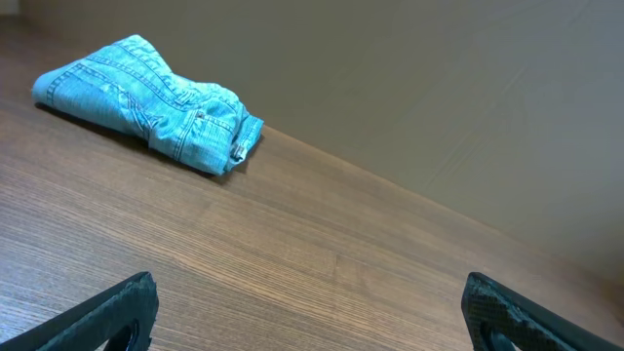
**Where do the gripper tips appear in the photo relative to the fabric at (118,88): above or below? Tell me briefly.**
The gripper tips appear below the fabric at (118,88) in the photo.

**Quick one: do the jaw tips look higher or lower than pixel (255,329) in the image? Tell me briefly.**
In the image, the jaw tips appear higher than pixel (255,329).

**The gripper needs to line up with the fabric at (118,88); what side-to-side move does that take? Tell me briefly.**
9 inches left, approximately.

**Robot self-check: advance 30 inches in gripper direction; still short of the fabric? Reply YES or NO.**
NO

